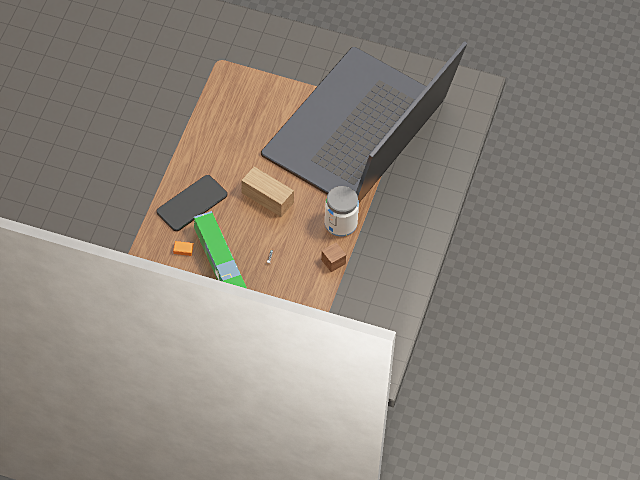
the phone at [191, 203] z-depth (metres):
4.40
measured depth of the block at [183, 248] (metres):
4.33
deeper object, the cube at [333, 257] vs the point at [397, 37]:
point at [397, 37]
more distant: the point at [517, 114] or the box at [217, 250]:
point at [517, 114]
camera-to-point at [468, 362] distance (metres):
4.93
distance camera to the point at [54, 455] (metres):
4.57
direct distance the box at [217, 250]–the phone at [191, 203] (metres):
0.16
